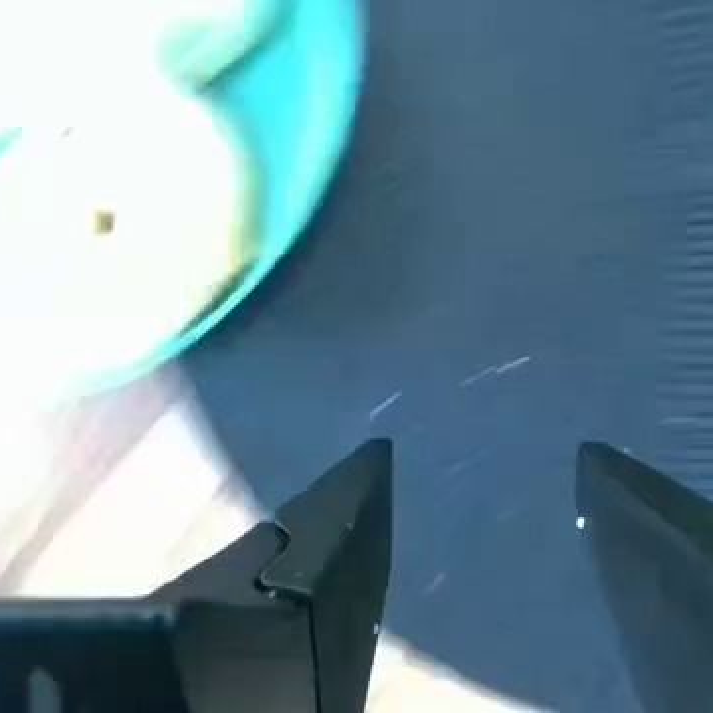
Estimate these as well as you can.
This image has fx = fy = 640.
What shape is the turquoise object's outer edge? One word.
Round
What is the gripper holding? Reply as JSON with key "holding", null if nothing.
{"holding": null}
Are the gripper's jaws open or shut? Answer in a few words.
They are open
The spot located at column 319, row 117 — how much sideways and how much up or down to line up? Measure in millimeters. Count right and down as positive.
-49, -59
